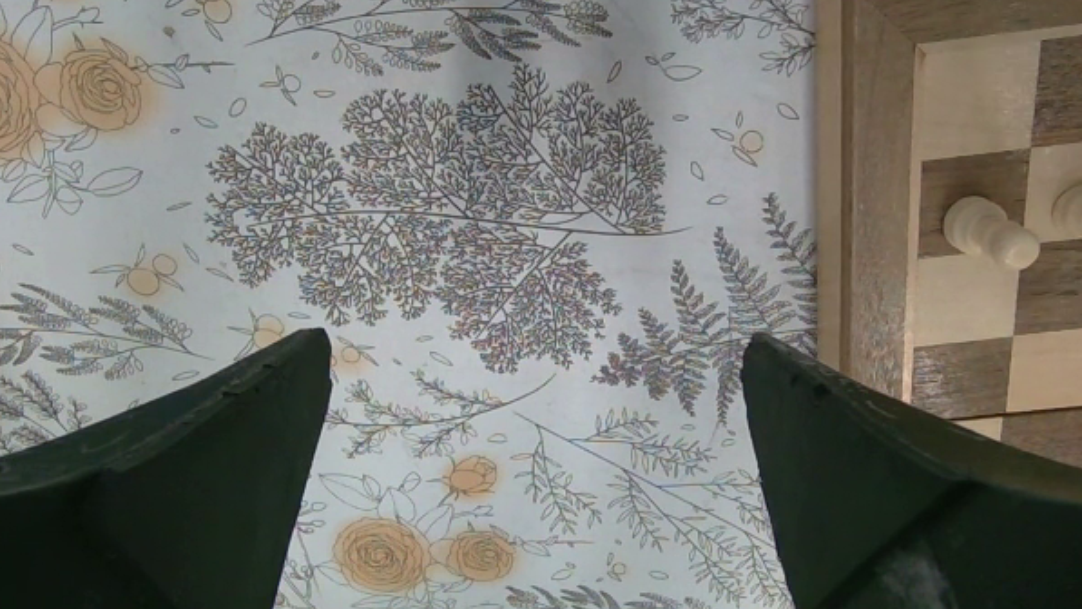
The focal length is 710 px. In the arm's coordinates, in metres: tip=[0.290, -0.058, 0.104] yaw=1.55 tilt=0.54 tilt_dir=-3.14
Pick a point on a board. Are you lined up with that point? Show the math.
Board: at (966, 67)
Going straight down, the gripper lands at: (540, 224)
Offset right in the picture ≈ 0.118 m
Offset up in the picture ≈ 0.054 m
Picture right, in the arm's axes = (cos(yaw), sin(yaw)) = (cos(1.55), sin(1.55)) = (0.021, 1.000)
Picture up, in the arm's axes = (-sin(yaw), cos(yaw)) = (-1.000, 0.021)
Move = offset right * picture right + offset up * picture up = 0.118 * (0.021, 1.000) + 0.054 * (-1.000, 0.021) = (-0.052, 0.119) m
Target = tip + move = (0.290, -0.058) + (-0.052, 0.119) = (0.238, 0.061) m
Length of the move = sqrt((-0.052)^2 + 0.119^2) = 0.130 m
Lined up (within 0.02 m)? 0.130 >= 0.02, so no
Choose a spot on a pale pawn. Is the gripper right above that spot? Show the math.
Pale pawn: at (979, 229)
Going straight down, the gripper lands at: (540, 224)
Offset right in the picture ≈ 0.124 m
Offset up in the picture ≈ 0.012 m
Picture right, in the arm's axes = (cos(yaw), sin(yaw)) = (cos(1.55), sin(1.55)) = (0.021, 1.000)
Picture up, in the arm's axes = (-sin(yaw), cos(yaw)) = (-1.000, 0.021)
Move = offset right * picture right + offset up * picture up = 0.124 * (0.021, 1.000) + 0.012 * (-1.000, 0.021) = (-0.009, 0.124) m
Target = tip + move = (0.290, -0.058) + (-0.009, 0.124) = (0.281, 0.066) m
Length of the move = sqrt((-0.009)^2 + 0.124^2) = 0.124 m
Lined up (within 0.02 m)? 0.124 >= 0.02, so no
